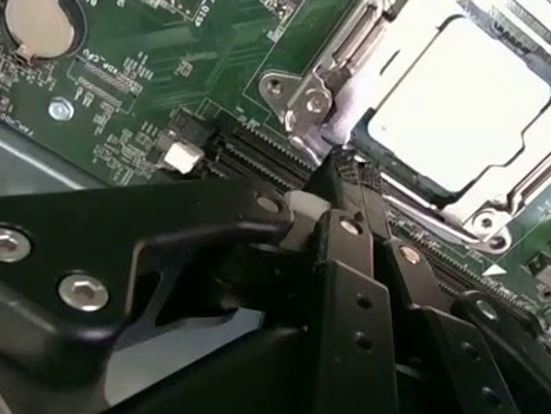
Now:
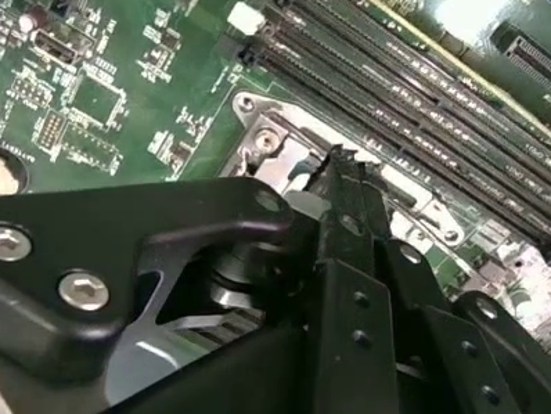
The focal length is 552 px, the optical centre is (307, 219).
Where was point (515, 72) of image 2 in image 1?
out of view
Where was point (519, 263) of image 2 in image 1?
out of view
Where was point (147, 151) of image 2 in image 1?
out of view
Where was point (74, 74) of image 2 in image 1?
out of view
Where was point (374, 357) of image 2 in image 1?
on the gripper
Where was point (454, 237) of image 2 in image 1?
out of view
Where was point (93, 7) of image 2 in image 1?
out of view
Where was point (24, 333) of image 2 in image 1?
on the gripper
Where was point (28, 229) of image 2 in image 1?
on the gripper
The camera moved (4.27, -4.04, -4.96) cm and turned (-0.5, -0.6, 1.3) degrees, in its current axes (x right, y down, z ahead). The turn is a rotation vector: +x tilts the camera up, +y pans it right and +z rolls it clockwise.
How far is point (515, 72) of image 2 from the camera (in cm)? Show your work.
Match in image 1: out of view, so can't triangulate
Depth ≈ 18.2 cm
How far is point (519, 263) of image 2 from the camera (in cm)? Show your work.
Match in image 1: out of view, so can't triangulate
Depth ≈ 22.2 cm
